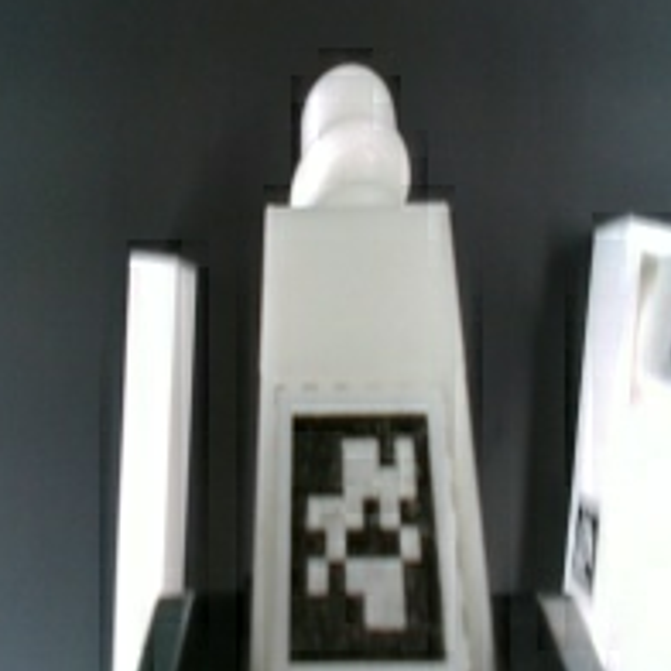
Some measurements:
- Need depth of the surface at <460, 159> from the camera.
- Close to 25.1 centimetres.
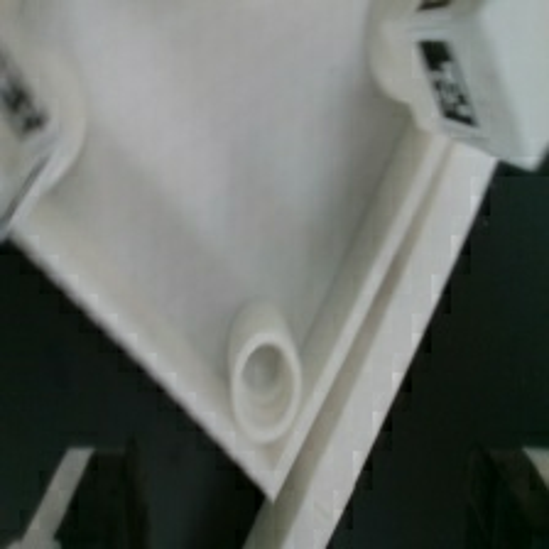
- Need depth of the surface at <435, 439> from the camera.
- Close to 23.6 centimetres.
